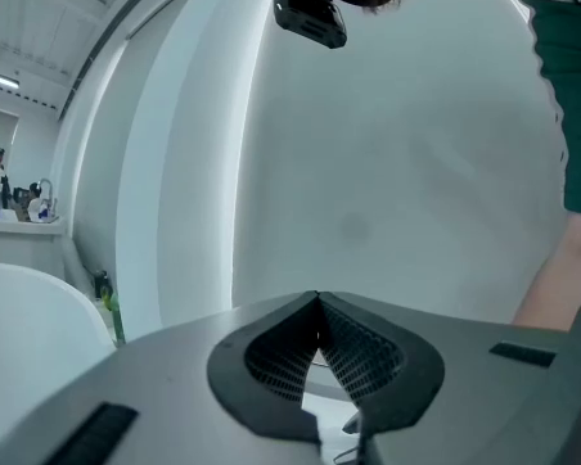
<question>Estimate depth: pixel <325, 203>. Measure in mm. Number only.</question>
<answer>339</answer>
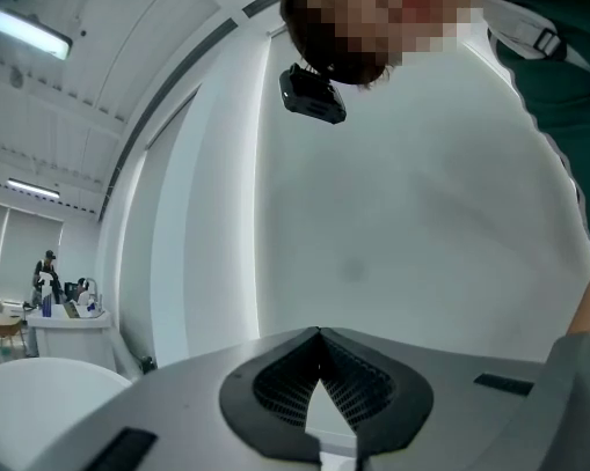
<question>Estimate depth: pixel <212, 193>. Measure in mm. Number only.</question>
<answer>383</answer>
